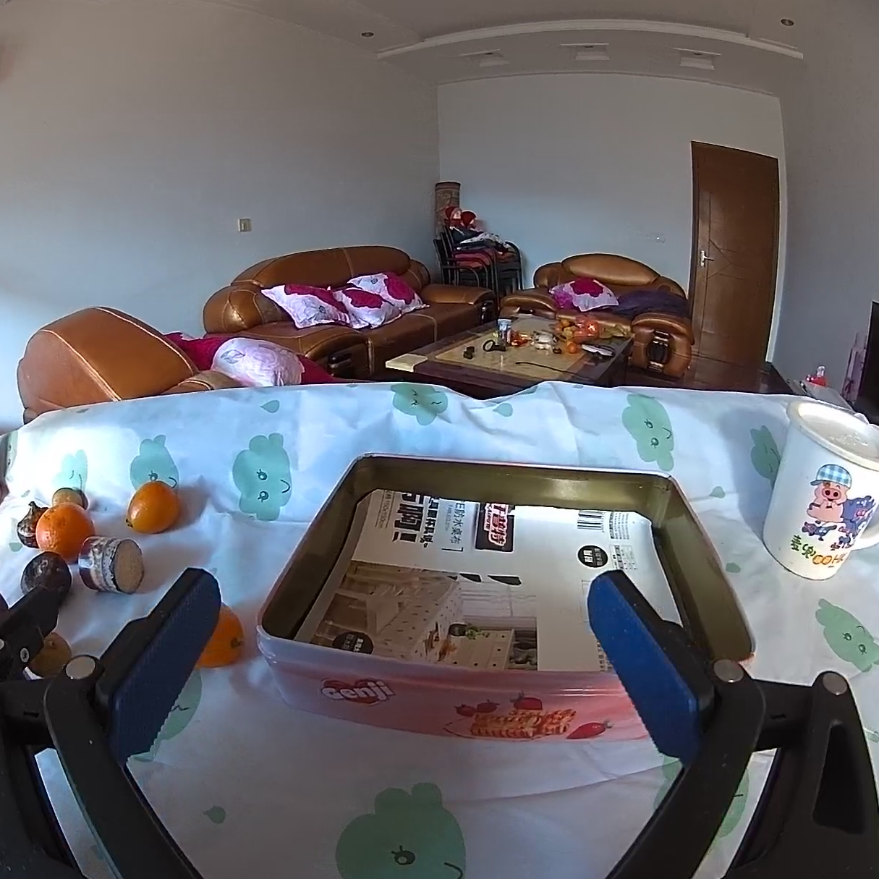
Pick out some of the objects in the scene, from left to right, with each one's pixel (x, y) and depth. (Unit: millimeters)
1. dark purple fruit: [26, 529]; 242 mm
2. orange fruit: [62, 529]; 229 mm
3. brown leather sofa: [92, 355]; 990 mm
4. orange fruit: [154, 506]; 270 mm
5. orange fruit: [226, 643]; 177 mm
6. brown leather sofa: [240, 307]; 2325 mm
7. pink floral pillow: [251, 362]; 1294 mm
8. pink floral pillow: [307, 306]; 2304 mm
9. pink floral pillow: [365, 309]; 2618 mm
10. pink floral pillow: [389, 286]; 2996 mm
11. pink metal tin box: [432, 596]; 226 mm
12. wooden coffee table: [459, 362]; 1712 mm
13. pink floral pillow: [585, 294]; 3147 mm
14. brown leather sofa: [663, 343]; 2760 mm

